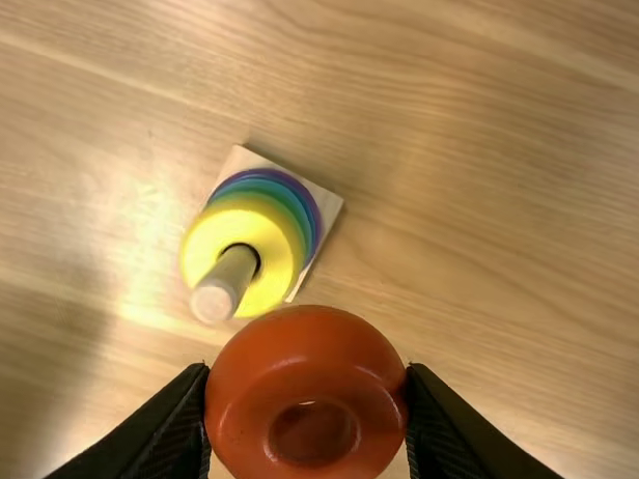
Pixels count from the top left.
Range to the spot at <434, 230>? The spot at <434, 230> lies at roughly 30.3 centimeters from the camera.
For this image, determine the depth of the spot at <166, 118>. The estimated depth of the spot at <166, 118> from the camera is 27.9 centimeters.
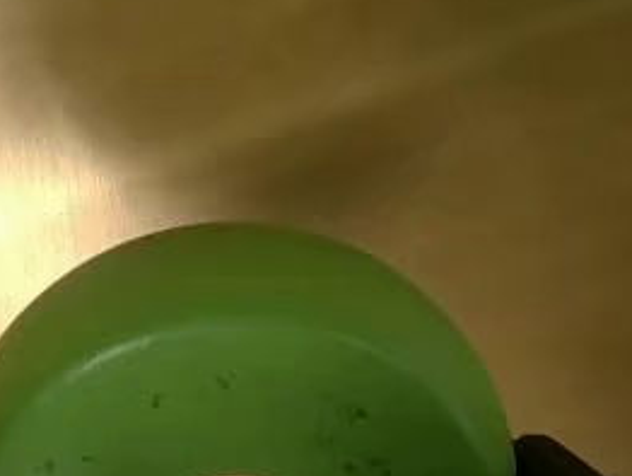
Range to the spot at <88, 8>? The spot at <88, 8> lies at roughly 12.4 centimeters from the camera.
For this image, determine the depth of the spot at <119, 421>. The estimated depth of the spot at <119, 421> from the camera is 7.5 centimeters.
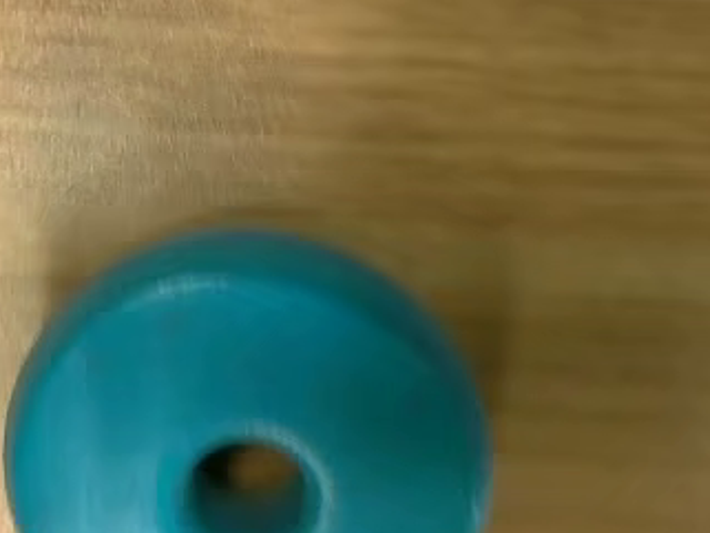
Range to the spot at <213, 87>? The spot at <213, 87> lies at roughly 11.0 centimeters from the camera.
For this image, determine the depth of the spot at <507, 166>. The estimated depth of the spot at <507, 166> from the camera is 11.5 centimeters.
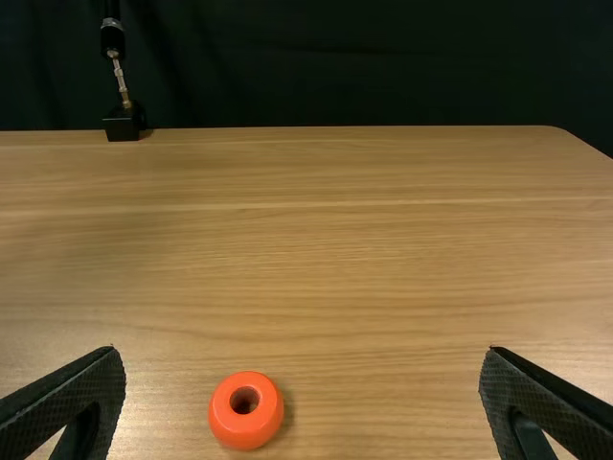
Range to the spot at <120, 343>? The spot at <120, 343> lies at roughly 26.9 centimeters from the camera.
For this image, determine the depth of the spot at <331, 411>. The estimated depth of the spot at <331, 411> from the camera is 23.0 centimeters.
